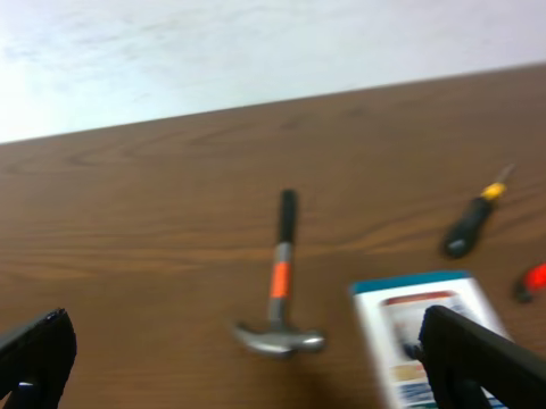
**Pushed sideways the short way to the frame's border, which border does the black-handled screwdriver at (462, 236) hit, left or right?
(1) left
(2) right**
2

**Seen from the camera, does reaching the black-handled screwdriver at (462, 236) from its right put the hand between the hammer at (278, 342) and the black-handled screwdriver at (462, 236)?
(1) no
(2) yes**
1

